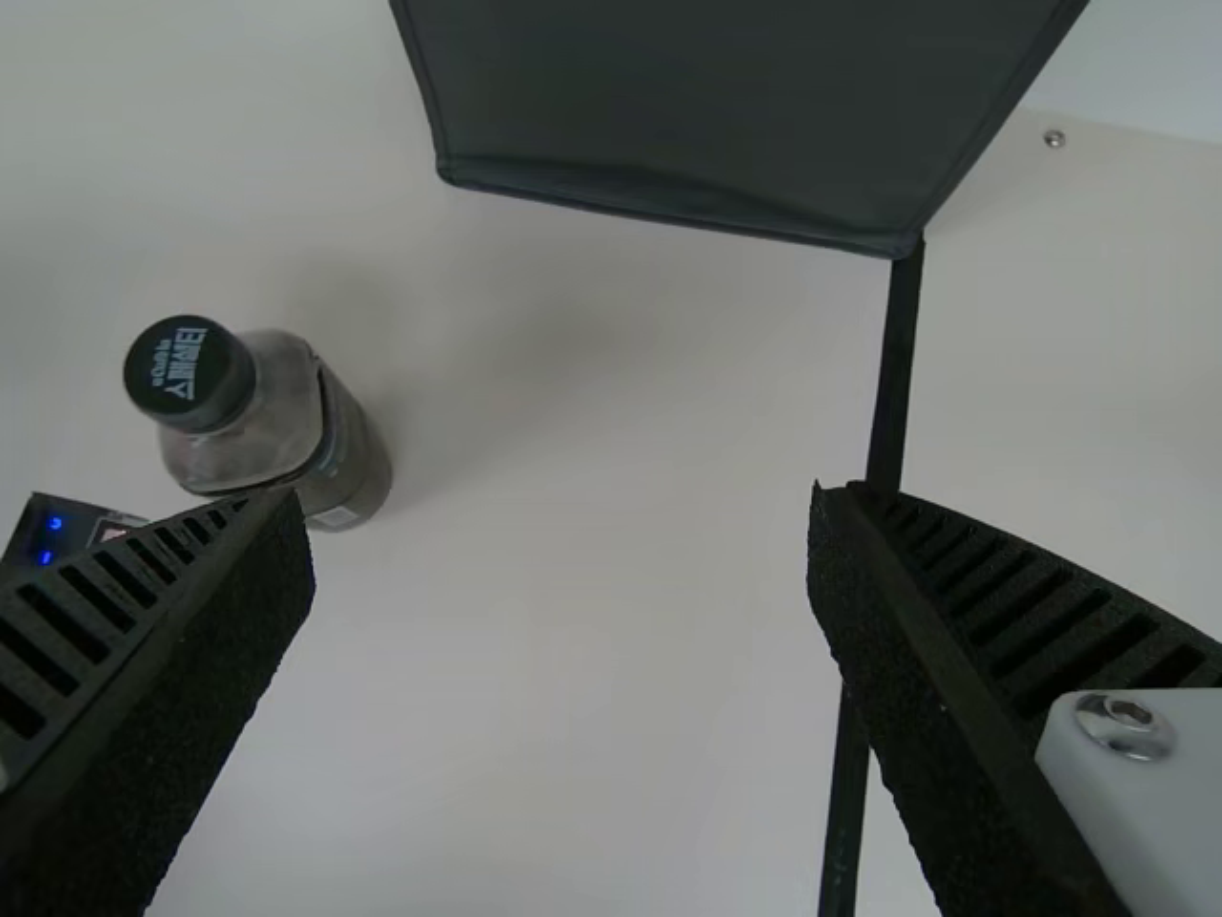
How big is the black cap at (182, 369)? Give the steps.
Actual span: about 4.1 cm
Opposite edges: (138, 340), (241, 409)
Apparent span = sqrt((241 - 138)^2 + (409 - 340)^2) = 124 px
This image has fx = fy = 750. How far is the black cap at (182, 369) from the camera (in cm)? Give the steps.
Distance from the camera = focal length * actual span / apparent span = 750 * 4.1 / 124 = 24.8 cm
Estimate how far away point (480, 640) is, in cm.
39.0
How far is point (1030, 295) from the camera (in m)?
0.45
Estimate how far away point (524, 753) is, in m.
0.38
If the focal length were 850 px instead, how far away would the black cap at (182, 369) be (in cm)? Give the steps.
Distance from the camera = focal length * actual span / apparent span = 850 * 4.1 / 124 = 28.1 cm
